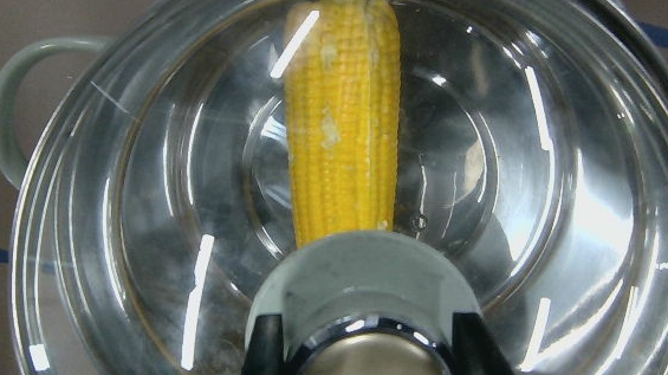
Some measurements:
**Question:** What is the Euclidean distance from the gripper fingertips to the lid in cm?
**Answer:** ~14.3 cm

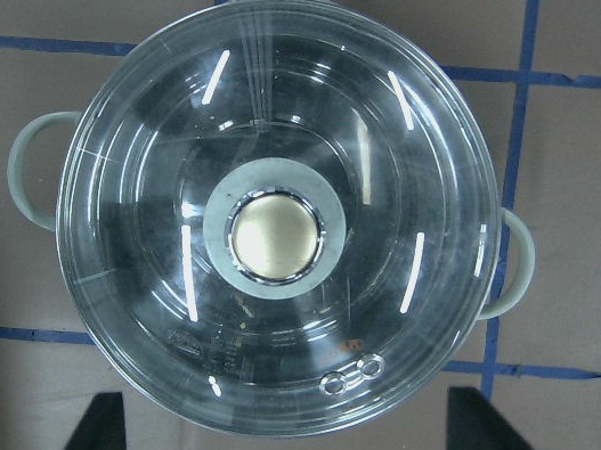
**Question:** What is the Euclidean distance from the gripper fingertips to the lid in cm?
**Answer:** ~9.0 cm

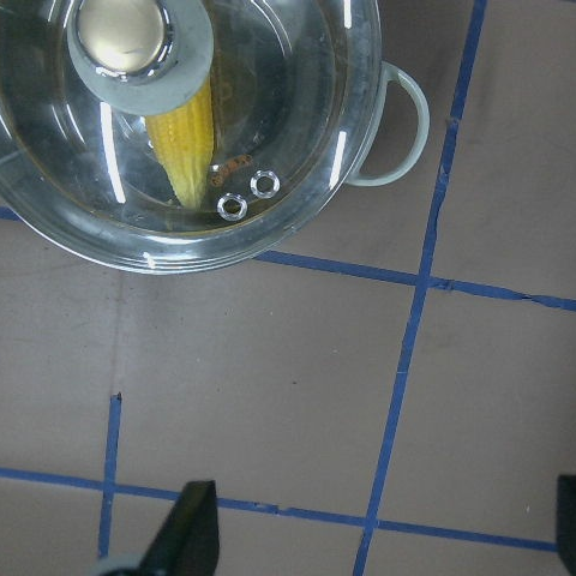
**Question:** What is the Euclidean distance from the gripper fingertips to the lid at 223,131 in cm?
**Answer:** ~31.9 cm

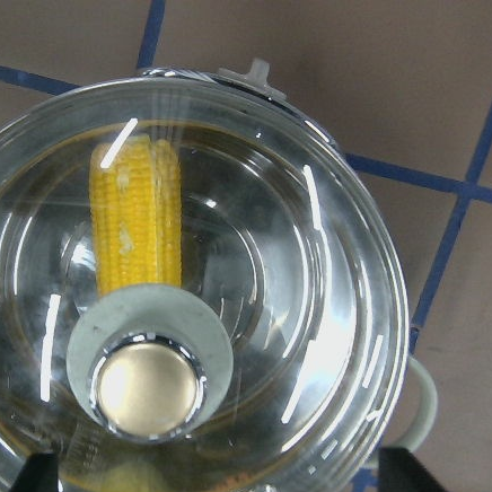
**Question:** What is the Euclidean distance from the gripper fingertips to the lid at 220,395 in cm?
**Answer:** ~6.3 cm

